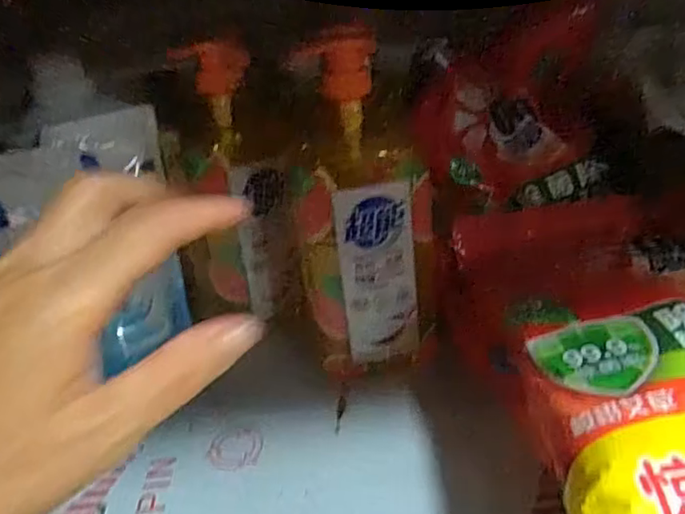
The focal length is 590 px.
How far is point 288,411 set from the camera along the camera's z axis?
18.85 inches

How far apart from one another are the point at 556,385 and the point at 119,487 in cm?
30.1

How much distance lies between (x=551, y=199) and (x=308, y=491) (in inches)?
13.67

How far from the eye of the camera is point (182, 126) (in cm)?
50.9

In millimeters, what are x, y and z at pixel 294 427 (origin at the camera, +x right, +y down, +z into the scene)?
(-37, 132, 458)

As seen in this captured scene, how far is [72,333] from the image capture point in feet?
0.564

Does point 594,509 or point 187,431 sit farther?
point 187,431

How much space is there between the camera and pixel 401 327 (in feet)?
1.570

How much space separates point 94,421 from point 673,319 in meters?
0.331

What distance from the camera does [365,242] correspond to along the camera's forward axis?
441 millimetres

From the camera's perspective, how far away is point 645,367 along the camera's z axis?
0.328m

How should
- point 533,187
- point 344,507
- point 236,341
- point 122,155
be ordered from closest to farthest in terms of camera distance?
point 236,341
point 344,507
point 122,155
point 533,187

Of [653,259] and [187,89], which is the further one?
[187,89]

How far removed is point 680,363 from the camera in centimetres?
32.4

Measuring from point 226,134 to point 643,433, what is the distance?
384 millimetres

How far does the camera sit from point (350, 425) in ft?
1.491

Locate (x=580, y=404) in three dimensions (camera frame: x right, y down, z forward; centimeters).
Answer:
(12.9, 8.0, 32.2)

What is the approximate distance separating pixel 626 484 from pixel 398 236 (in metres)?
0.226

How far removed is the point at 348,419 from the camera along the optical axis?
462mm

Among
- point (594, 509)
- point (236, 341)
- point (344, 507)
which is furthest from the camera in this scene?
point (344, 507)

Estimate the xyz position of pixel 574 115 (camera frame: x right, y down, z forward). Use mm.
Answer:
(229, -139, 584)

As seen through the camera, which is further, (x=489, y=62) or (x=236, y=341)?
(x=489, y=62)

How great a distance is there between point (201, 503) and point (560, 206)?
403mm
